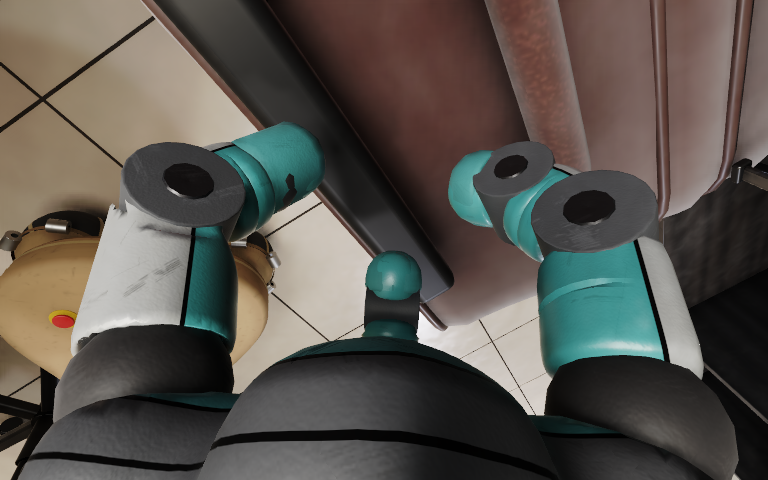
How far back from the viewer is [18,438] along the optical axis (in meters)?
1.04

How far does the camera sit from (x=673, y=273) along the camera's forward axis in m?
0.06

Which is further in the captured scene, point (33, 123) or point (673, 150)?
point (33, 123)

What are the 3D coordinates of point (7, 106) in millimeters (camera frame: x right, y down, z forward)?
(-711, -252, 686)

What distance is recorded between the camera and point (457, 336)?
4.849 ft

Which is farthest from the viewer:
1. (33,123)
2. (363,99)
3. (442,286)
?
(33,123)

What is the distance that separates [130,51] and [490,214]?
0.84 m

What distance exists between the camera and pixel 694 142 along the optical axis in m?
0.22

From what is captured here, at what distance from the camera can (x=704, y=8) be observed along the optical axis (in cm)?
17.4

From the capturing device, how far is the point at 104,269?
0.06m

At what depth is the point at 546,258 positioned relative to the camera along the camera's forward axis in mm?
76

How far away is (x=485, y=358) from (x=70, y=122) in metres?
1.60

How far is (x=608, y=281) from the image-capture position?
6.3 centimetres

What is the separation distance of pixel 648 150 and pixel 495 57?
12.8 cm

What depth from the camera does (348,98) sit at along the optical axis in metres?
0.16

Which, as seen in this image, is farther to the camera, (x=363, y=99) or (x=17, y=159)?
(x=17, y=159)

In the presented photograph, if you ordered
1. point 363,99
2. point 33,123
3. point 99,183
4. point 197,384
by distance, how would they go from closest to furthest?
point 197,384 < point 363,99 < point 33,123 < point 99,183

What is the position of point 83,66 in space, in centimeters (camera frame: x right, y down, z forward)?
(-56.2, -32.4, 68.0)

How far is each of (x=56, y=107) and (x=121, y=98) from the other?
118 mm

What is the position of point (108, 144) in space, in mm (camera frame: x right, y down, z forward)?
(-580, -201, 765)

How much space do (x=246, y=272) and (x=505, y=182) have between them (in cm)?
76.4

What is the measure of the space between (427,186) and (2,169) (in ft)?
3.21

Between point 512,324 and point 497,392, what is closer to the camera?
point 497,392
